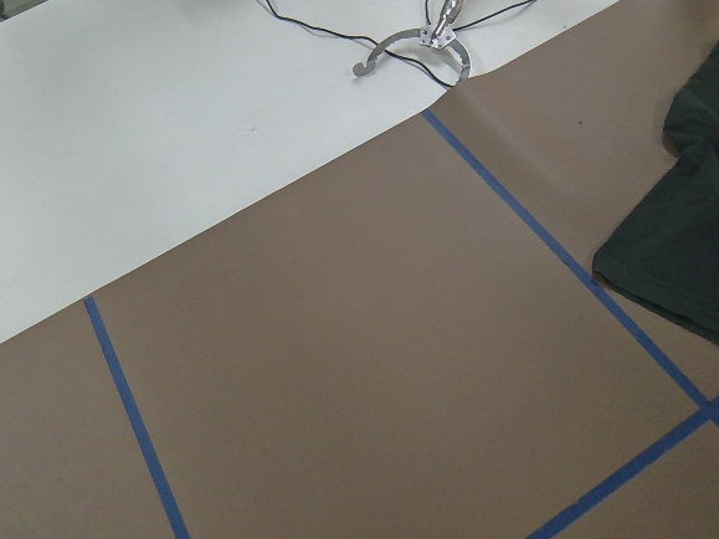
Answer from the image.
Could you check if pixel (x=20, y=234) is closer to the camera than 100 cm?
yes
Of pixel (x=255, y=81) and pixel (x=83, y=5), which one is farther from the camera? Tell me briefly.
pixel (x=83, y=5)
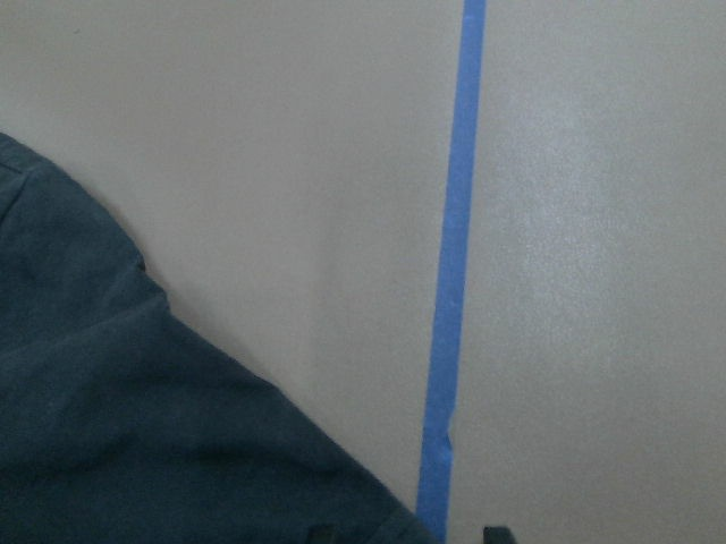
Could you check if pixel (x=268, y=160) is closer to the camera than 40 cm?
yes
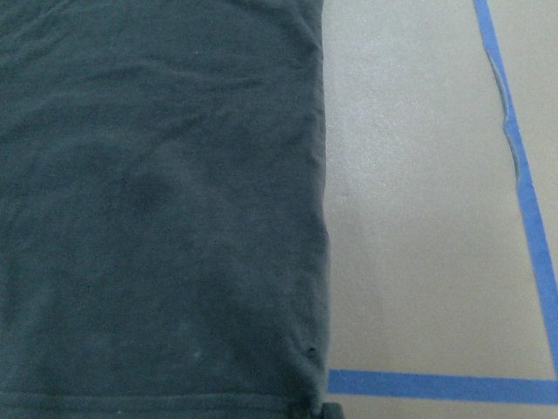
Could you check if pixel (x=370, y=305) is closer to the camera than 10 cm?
no
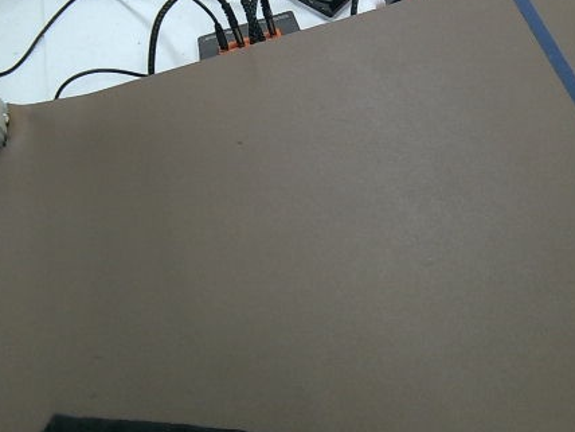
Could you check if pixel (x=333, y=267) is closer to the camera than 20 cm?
no
